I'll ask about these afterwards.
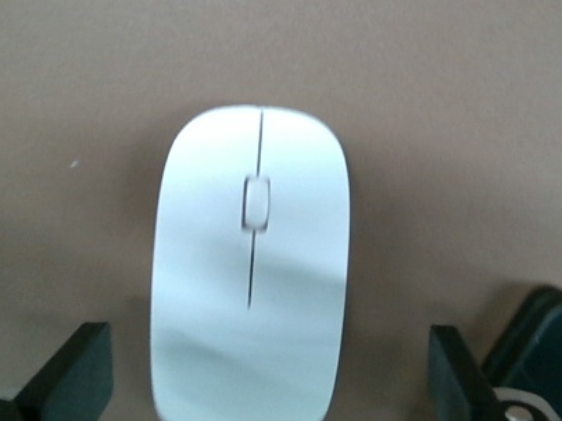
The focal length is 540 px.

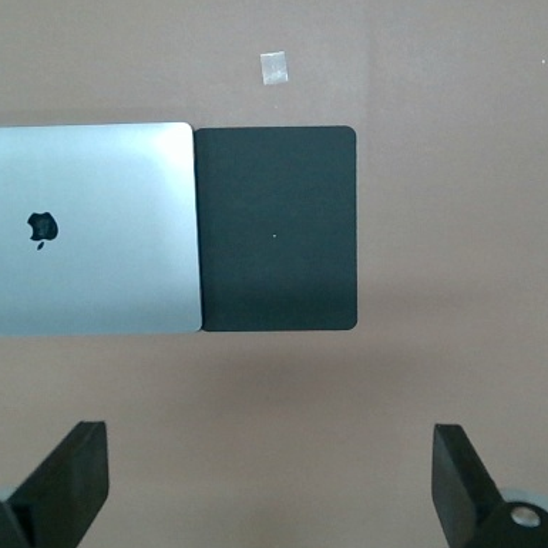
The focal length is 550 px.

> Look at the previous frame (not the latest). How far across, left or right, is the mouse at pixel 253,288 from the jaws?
0.2in to the left
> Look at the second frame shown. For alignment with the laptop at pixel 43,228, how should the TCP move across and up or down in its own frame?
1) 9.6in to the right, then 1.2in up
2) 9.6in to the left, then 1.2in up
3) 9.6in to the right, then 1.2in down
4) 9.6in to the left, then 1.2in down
2
